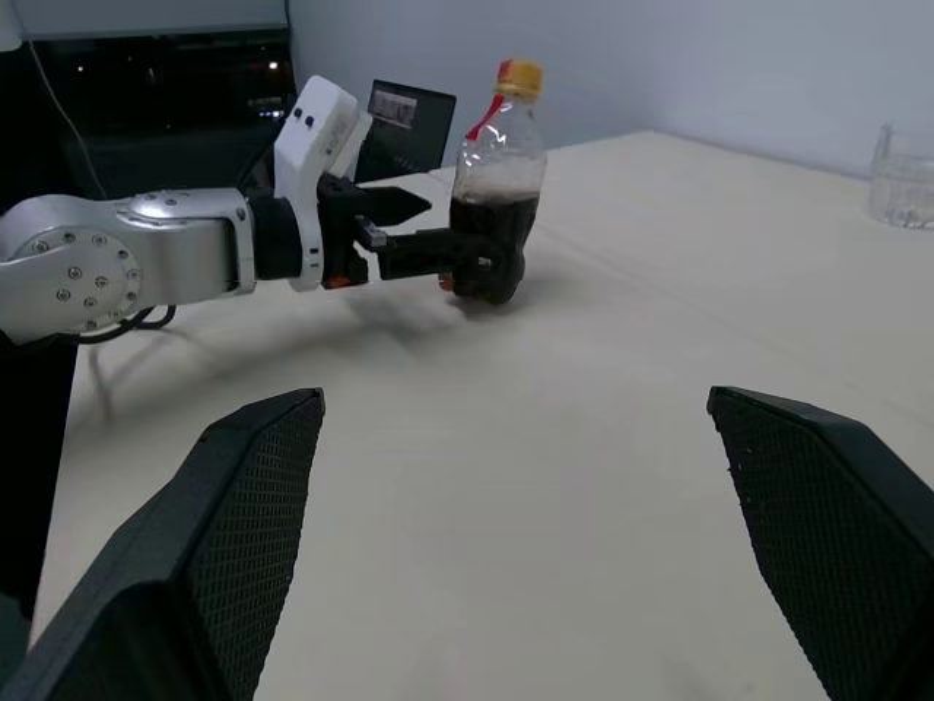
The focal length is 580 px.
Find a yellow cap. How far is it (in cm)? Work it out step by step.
Location: (520, 76)
Opposite edges: (499, 74), (541, 81)
Span in the image = sqrt((541 - 499)^2 + (81 - 74)^2) = 43 px
Real span: about 2.7 cm
Distance = focal length * real span / span in the image = 580 * 2.7 / 43 = 36.4 cm
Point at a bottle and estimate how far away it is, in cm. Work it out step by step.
Location: (504, 159)
Opposite edges: (475, 296), (522, 62)
Span in the image = sqrt((522 - 475)^2 + (296 - 62)^2) = 239 px
Real span: about 15.5 cm
Distance = focal length * real span / span in the image = 580 * 15.5 / 239 = 37.6 cm
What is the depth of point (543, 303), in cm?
42.3
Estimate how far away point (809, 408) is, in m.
0.081
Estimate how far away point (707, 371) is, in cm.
34.3
